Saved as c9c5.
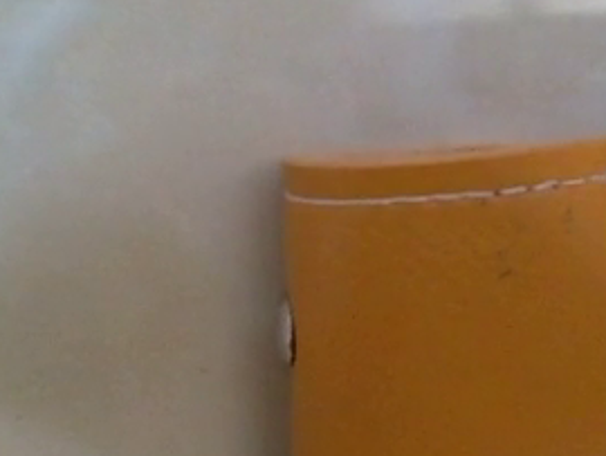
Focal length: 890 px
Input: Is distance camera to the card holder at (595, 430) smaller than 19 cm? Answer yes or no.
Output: yes
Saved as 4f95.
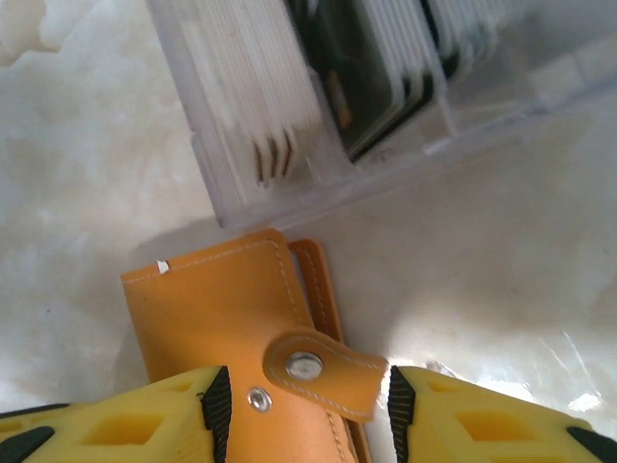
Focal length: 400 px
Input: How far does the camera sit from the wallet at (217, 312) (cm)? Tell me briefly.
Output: Looks like 12.8 cm.
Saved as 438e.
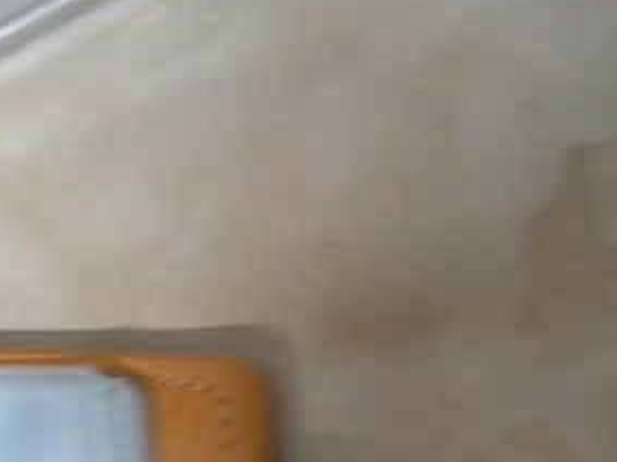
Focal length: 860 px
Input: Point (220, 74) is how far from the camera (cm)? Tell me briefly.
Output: About 9.9 cm.
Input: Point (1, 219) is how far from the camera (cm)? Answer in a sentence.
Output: The depth is 10.9 cm.
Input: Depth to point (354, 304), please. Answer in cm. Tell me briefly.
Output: 9.6 cm.
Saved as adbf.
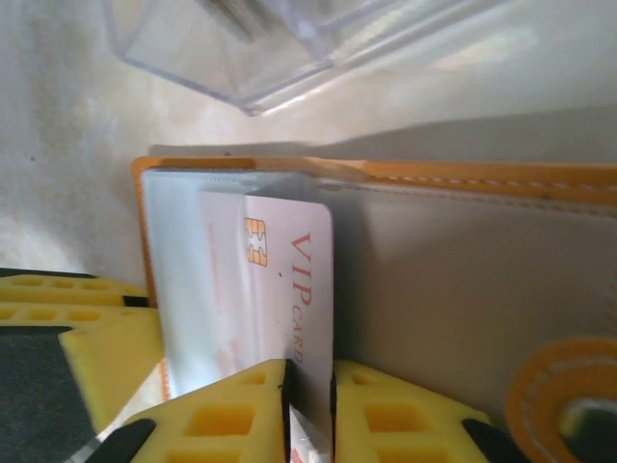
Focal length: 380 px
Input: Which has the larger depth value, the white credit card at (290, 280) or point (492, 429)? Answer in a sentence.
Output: The farther one is the white credit card at (290, 280).
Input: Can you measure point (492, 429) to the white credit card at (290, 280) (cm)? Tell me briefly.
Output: Roughly 4.7 cm.
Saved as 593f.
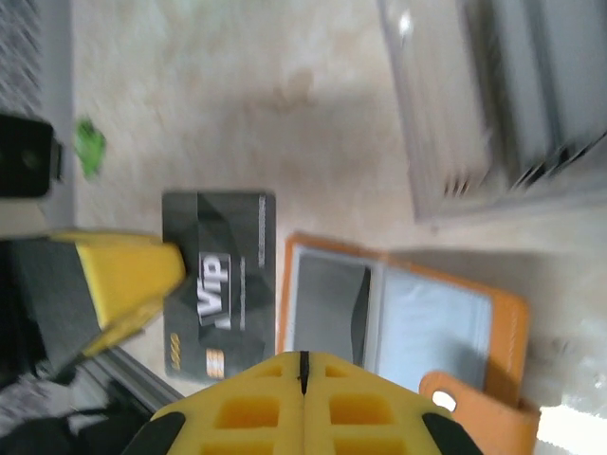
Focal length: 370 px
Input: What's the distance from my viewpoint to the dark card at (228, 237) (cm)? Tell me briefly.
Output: Approximately 15.5 cm.
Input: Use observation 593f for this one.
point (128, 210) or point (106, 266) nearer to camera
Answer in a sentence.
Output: It's point (106, 266).
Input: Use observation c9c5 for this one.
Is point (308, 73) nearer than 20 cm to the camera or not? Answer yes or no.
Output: yes
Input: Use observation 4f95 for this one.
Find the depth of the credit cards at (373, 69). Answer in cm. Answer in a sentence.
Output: The camera is 6.2 cm from the credit cards at (373, 69).
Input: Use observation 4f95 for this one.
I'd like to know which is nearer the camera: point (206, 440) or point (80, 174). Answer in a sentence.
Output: Point (206, 440) is nearer.
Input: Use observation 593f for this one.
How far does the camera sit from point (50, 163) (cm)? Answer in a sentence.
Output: The depth is 19.5 cm.
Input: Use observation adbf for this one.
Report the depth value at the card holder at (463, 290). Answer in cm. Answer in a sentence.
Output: I'd estimate 7.2 cm.
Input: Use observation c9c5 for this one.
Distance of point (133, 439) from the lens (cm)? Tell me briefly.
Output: Maybe 8.3 cm.
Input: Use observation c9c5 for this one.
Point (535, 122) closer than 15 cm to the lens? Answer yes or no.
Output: yes
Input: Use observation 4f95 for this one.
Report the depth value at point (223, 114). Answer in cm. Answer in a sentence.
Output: Point (223, 114) sits about 7.9 cm away.
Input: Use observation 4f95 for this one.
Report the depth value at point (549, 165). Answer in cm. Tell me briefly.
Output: 11.2 cm, roughly.
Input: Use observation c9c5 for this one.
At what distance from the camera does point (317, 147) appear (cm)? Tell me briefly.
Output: 8.4 cm, roughly.
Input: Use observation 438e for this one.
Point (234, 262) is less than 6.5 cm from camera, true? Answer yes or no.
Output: no
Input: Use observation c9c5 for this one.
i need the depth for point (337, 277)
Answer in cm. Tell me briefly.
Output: Roughly 7.7 cm from the viewpoint.
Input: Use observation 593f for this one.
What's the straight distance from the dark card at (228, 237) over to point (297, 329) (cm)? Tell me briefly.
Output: Somewhere around 11.6 cm.
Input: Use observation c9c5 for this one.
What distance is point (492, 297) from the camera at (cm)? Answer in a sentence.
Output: I'd estimate 8.1 cm.
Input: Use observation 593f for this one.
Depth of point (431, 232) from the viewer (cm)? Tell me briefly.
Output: Looks like 19.1 cm.
